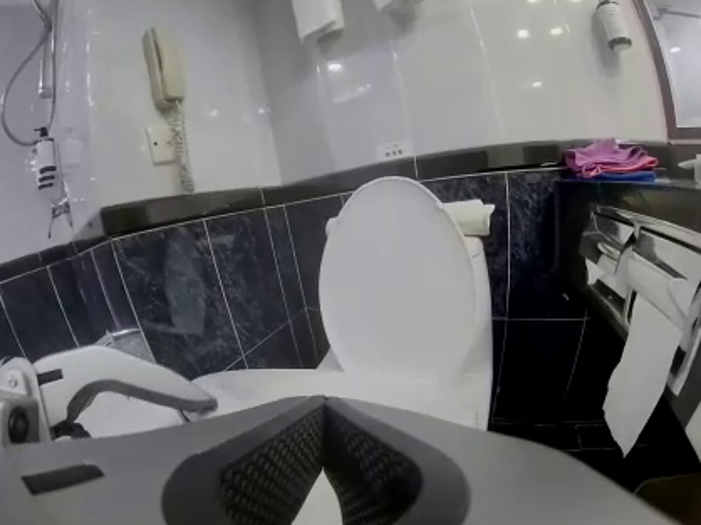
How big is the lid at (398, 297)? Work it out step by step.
Actual size ≈ 42.2 cm
Edges: (398, 178), (398, 376)
Apparent size = 376 - 178 = 198 px
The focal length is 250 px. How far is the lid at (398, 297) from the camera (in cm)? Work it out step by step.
Distance = focal length · actual size / apparent size = 250 · 42.2 / 198 = 53.3 cm
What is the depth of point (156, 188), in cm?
48.7
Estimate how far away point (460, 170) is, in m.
0.576
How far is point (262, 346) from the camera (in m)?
0.771
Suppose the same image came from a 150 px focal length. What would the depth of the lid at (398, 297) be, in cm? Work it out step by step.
Distance = focal length · actual size / apparent size = 150 · 42.2 / 198 = 32.0 cm
